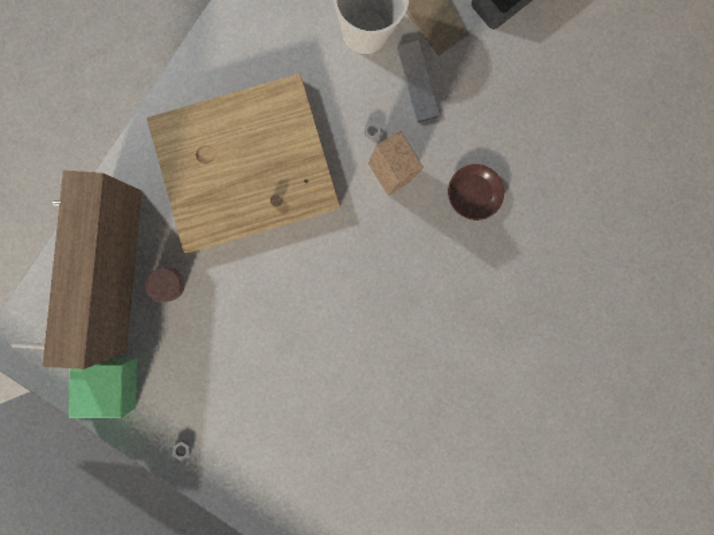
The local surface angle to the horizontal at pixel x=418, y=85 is 0 deg.
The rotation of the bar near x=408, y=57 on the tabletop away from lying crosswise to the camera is 75 deg.
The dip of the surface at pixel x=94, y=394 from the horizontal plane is 0 deg.
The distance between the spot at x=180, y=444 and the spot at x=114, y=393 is 0.106 meters.
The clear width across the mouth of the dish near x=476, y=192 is 0.065 meters.
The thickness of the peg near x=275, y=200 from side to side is 0.013 meters.
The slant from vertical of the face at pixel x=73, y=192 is 90 deg.
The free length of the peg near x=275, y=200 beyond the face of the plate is 0.011 meters.
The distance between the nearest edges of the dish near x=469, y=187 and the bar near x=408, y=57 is 0.071 meters.
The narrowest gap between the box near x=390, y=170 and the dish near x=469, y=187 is 0.046 meters.
